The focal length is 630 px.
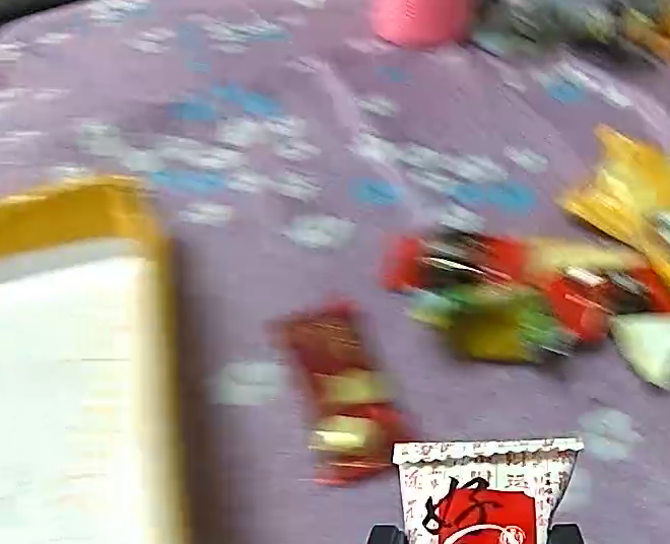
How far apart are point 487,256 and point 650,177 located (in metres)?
0.112

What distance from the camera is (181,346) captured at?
0.831 feet

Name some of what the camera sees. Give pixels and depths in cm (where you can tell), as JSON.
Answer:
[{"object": "loose red packet", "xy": [342, 387], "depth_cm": 22.2}, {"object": "yellow box", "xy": [139, 245]}]

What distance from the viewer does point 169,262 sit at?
0.964 feet

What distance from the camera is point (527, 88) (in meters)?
0.429

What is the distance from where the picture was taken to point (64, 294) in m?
0.276

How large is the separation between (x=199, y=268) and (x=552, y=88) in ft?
0.958

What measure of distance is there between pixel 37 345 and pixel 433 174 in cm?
22.1

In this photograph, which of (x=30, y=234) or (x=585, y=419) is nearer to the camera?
(x=585, y=419)

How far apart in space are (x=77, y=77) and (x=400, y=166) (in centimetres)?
30.7

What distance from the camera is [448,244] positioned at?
0.891ft

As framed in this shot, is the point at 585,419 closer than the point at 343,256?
Yes

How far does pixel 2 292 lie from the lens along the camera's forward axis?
0.920 feet

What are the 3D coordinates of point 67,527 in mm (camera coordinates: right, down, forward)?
(-96, 81, 189)

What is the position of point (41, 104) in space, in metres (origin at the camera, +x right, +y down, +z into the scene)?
(-0.234, -0.137, 0.442)

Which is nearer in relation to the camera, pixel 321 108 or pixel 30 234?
pixel 30 234

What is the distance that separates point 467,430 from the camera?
21.7cm

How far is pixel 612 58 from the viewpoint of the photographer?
49.2cm
